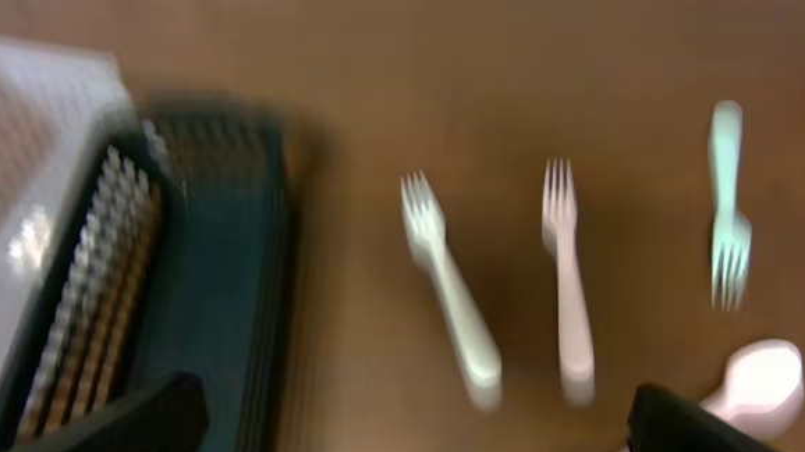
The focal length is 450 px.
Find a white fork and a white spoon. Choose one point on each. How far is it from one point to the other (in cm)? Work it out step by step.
White fork: pixel (559, 203), depth: about 35.6 cm
White spoon: pixel (756, 402), depth: about 28.6 cm
Gap in the image plane: about 17.0 cm
Depth gap = 35.6 - 28.6 = 7.0 cm
Total distance = sqrt(gap in the image plane^2 + depth gap^2) = sqrt(17.0^2 + 7.0^2) = 18.4 cm
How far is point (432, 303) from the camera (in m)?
0.328
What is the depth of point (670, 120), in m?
0.385
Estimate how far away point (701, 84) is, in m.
0.400
